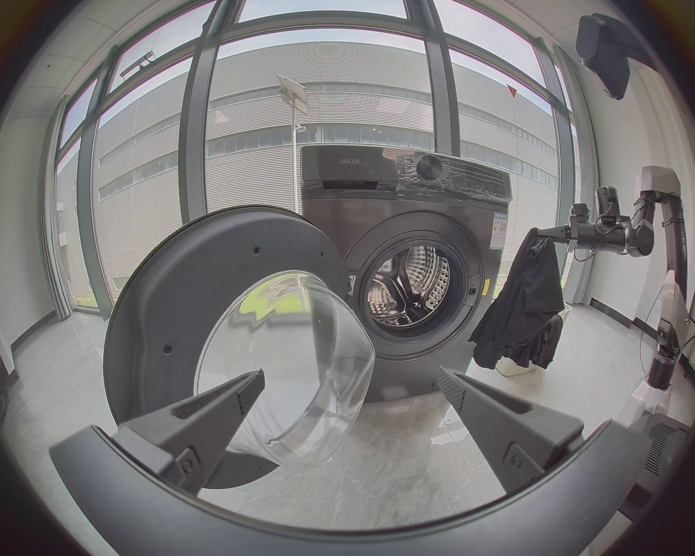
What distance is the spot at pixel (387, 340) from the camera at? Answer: 0.55 m
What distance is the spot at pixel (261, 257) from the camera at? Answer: 0.20 m
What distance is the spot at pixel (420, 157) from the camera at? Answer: 0.38 m
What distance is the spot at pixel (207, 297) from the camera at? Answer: 0.15 m
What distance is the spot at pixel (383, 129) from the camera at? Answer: 0.89 m
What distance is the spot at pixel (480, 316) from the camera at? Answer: 0.55 m
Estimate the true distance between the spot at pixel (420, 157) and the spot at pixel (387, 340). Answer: 0.50 m
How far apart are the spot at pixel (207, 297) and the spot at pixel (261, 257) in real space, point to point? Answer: 0.07 m
